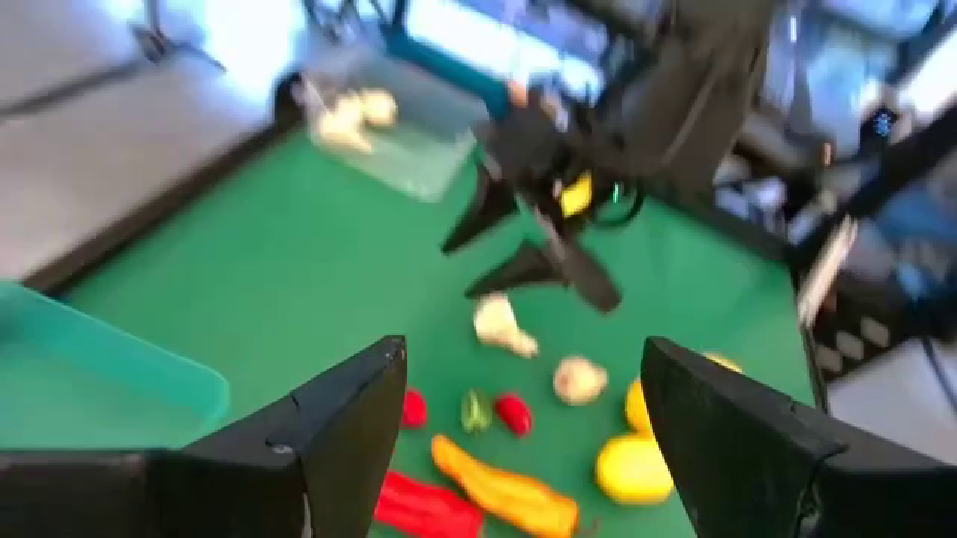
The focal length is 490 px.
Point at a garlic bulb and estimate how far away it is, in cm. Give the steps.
Location: (500, 334)
Opposite edges: (485, 342), (516, 321)
Size in the image = √((516 - 485)² + (342 - 321)²) = 37 px
Physical size ≈ 3.6 cm
Distance from the camera = focal length × physical size / size in the image = 490 × 3.6 / 37 = 47.7 cm
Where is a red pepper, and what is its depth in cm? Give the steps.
Location: (513, 411)
Opposite edges: (500, 396), (530, 431)
Size in the image = √((530 - 500)² + (431 - 396)²) = 46 px
Physical size ≈ 3.9 cm
Distance from the camera = focal length × physical size / size in the image = 490 × 3.9 / 46 = 41.5 cm
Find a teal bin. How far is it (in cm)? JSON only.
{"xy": [105, 393], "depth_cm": 33.7}
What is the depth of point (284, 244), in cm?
47.8
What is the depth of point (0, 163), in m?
1.468
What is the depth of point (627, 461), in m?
0.397
